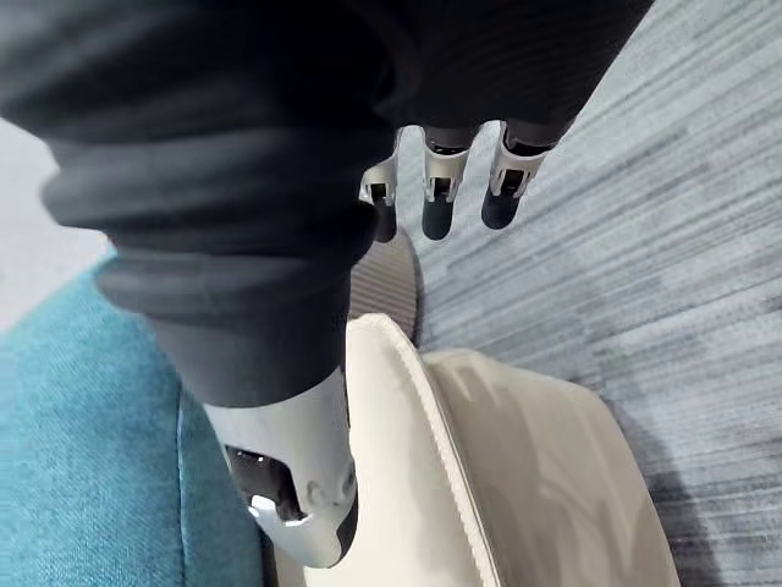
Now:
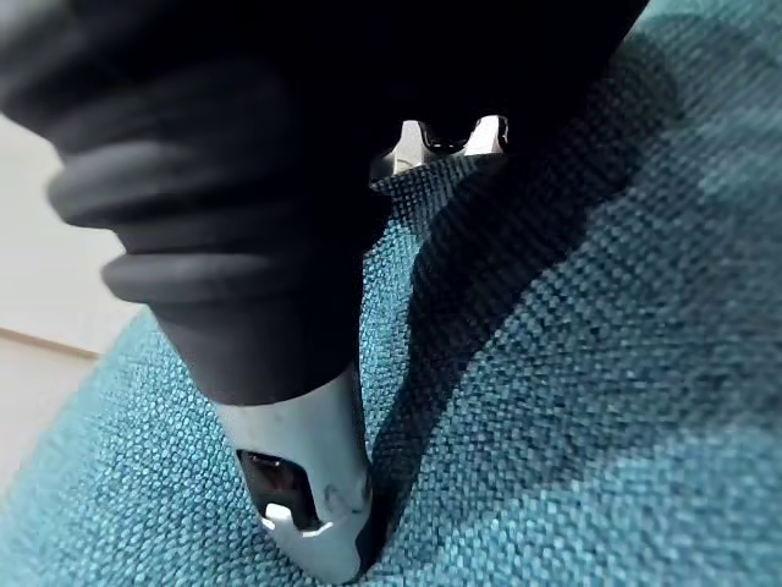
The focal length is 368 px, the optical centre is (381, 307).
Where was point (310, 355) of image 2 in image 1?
on the gripper
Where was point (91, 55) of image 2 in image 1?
on the gripper
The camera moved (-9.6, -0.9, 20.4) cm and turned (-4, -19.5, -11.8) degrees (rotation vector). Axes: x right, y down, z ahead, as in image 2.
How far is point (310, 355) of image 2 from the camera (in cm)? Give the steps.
In image 1: it moves with the camera, so can't triangulate
Estimated depth: about 6.7 cm
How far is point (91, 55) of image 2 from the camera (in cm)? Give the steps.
In image 1: it moves with the camera, so can't triangulate
Estimated depth: about 3.9 cm
